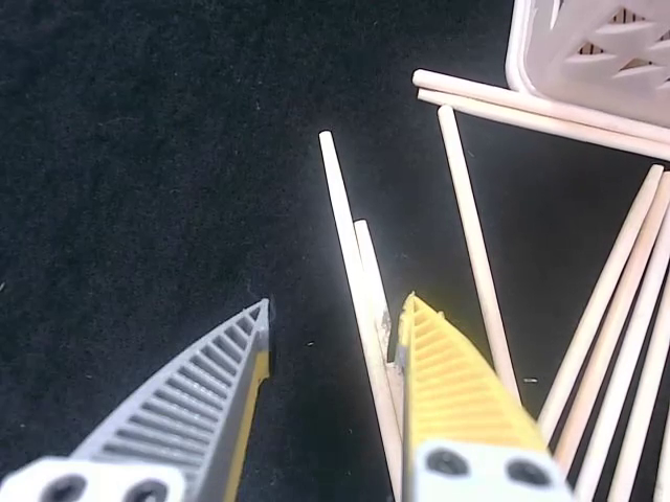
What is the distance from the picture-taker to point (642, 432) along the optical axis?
0.158 meters

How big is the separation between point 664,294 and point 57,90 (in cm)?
23.5

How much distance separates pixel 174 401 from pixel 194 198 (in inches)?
3.60

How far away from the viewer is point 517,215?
0.176m

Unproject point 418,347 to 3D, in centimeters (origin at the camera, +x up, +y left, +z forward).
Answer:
(-2.5, -2.3, 11.4)

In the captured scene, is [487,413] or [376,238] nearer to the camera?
[487,413]

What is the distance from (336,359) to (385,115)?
0.306 feet

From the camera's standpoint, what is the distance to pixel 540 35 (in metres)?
0.167

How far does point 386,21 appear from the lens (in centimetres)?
19.4

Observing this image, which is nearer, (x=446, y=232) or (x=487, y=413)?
(x=487, y=413)

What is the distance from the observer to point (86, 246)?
0.546 feet

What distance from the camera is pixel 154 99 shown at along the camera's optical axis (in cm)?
18.1

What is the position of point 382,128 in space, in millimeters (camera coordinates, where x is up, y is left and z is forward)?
(45, -23, 182)

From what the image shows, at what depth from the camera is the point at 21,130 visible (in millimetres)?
176

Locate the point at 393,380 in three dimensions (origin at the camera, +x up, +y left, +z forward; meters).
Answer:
(-0.044, -0.023, 0.156)

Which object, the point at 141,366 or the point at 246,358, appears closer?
the point at 246,358

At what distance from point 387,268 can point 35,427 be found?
0.126m

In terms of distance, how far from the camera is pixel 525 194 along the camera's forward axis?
17.8 centimetres

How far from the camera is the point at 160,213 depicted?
0.558ft

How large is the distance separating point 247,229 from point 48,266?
0.225 feet

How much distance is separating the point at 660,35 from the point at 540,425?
124mm
